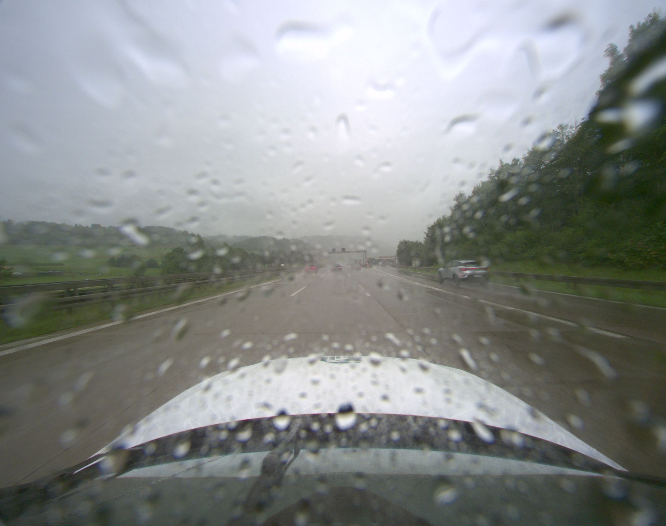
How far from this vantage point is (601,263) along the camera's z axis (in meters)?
15.3

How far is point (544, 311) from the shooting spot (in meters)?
7.44

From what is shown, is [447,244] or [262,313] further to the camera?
[447,244]

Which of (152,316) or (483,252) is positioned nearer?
(152,316)

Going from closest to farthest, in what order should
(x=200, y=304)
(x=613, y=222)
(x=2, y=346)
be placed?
1. (x=2, y=346)
2. (x=200, y=304)
3. (x=613, y=222)

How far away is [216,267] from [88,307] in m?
76.3

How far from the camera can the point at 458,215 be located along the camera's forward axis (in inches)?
1630

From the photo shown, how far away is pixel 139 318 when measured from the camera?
866 centimetres

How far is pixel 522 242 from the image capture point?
22380mm

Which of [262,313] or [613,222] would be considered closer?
[262,313]

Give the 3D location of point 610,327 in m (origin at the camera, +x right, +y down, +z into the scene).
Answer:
(6.11, 1.46, 5.58)

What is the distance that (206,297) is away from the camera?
12683 millimetres

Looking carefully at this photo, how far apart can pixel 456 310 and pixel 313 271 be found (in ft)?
96.3

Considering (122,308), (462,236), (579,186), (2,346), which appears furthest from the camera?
(462,236)

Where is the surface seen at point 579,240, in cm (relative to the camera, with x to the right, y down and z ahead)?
(1645, -145, 1697)

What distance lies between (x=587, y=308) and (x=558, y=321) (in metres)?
2.13

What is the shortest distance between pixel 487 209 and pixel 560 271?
924 inches

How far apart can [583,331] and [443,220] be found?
43319mm

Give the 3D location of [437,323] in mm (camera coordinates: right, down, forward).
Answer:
(2551, 1555, 6352)

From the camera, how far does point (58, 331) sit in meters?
6.27

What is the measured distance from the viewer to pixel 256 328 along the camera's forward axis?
624cm

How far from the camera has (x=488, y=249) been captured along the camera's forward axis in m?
27.5

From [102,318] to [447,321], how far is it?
10029 millimetres
